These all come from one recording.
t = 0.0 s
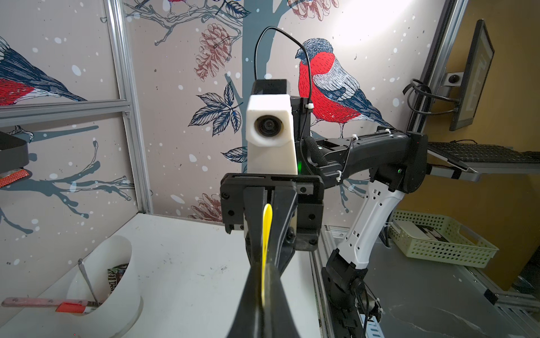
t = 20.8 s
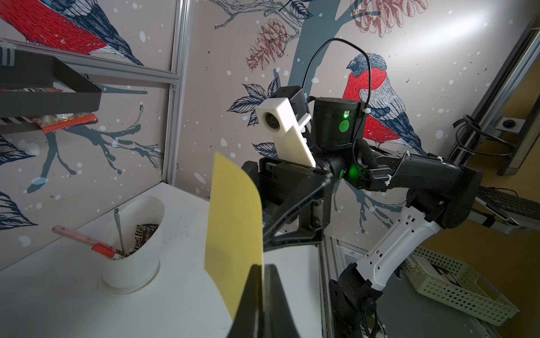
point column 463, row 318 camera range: 63.1 cm.
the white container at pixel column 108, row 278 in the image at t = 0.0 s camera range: 43.2 cm.
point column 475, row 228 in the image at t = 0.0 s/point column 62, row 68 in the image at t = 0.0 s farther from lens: Point column 475, row 228 in the image at t = 0.0 s.
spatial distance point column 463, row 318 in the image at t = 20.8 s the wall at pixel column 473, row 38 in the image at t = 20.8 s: 82.8 cm.
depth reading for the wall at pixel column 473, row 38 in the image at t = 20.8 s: 54.3 cm.
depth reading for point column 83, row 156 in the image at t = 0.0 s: 60.6 cm.
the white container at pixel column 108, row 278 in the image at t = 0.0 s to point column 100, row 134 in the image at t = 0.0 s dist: 45.6 cm.
